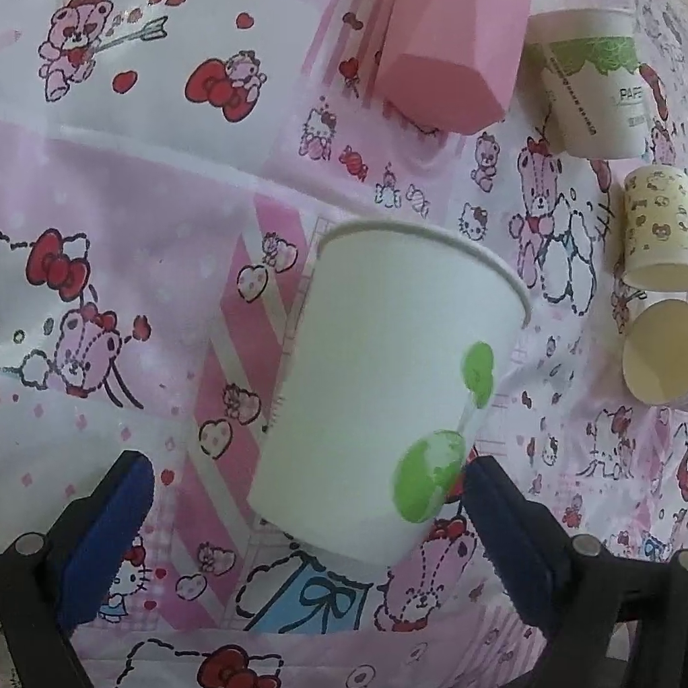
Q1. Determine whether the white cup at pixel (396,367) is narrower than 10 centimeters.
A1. yes

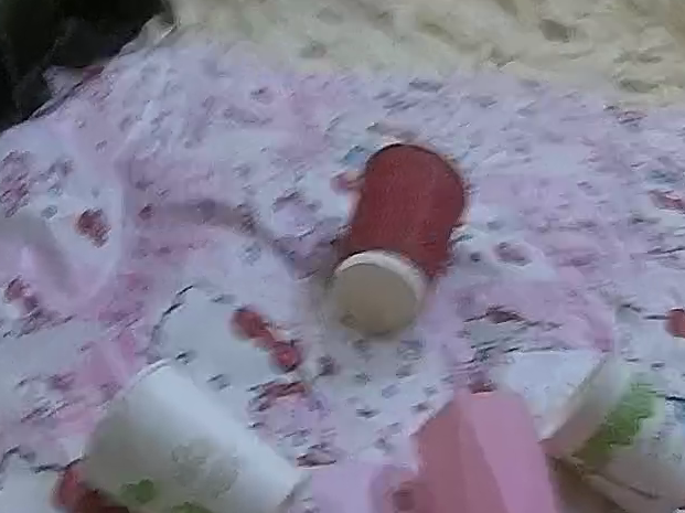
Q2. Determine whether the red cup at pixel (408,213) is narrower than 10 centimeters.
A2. yes

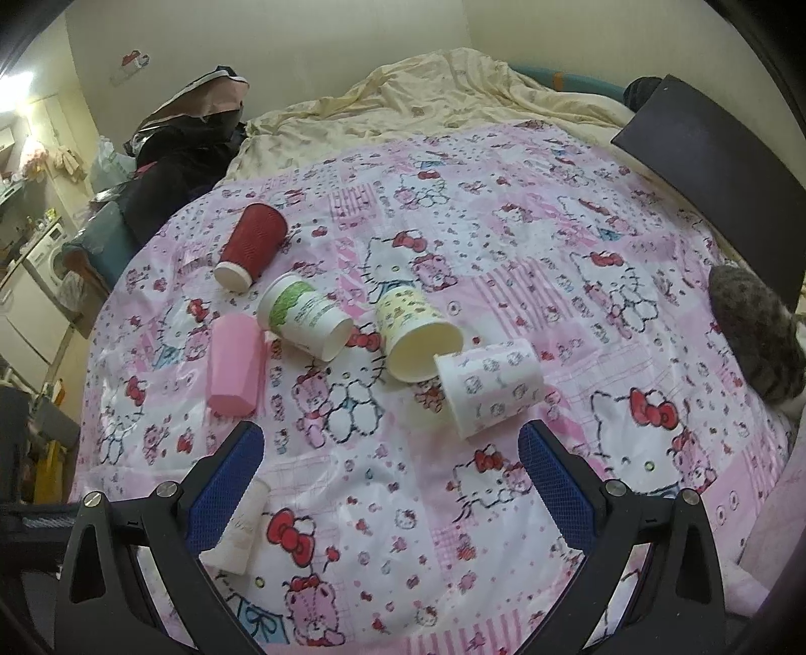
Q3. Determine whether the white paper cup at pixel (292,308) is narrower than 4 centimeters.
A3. no

